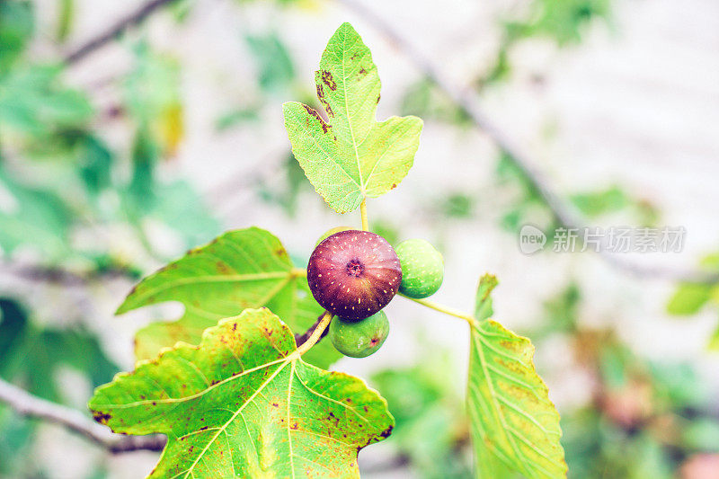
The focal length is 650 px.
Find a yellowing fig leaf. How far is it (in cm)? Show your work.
Pixel: (245, 405)
Opposite edges: (97, 392), (391, 421)
Size in pixels = sqrt((391 - 97)^2 + (421 - 392)^2) = 295 px
Real size ≈ 12.5 cm
Distance from the camera = focal length * real size / size in pixels = 650 * 12.5 / 295 = 27.5 cm
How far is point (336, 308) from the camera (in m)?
0.282
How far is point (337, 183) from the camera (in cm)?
29.2
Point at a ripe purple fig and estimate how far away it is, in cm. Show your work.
Pixel: (354, 273)
Opposite edges: (307, 278), (401, 270)
Size in pixels = sqrt((401 - 307)^2 + (278 - 270)^2) = 94 px
Real size ≈ 4.1 cm
Distance from the camera = focal length * real size / size in pixels = 650 * 4.1 / 94 = 28.4 cm
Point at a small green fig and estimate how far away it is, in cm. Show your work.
Pixel: (359, 334)
Opposite edges: (331, 340), (388, 329)
Size in pixels = sqrt((388 - 331)^2 + (340 - 329)^2) = 58 px
Real size ≈ 2.6 cm
Distance from the camera = focal length * real size / size in pixels = 650 * 2.6 / 58 = 29.1 cm
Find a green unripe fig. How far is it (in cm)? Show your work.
Pixel: (420, 268)
Opposite edges: (414, 239), (425, 297)
Size in pixels = sqrt((425 - 414)^2 + (297 - 239)^2) = 59 px
Real size ≈ 2.8 cm
Distance from the camera = focal length * real size / size in pixels = 650 * 2.8 / 59 = 30.8 cm
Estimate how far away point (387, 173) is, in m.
0.297
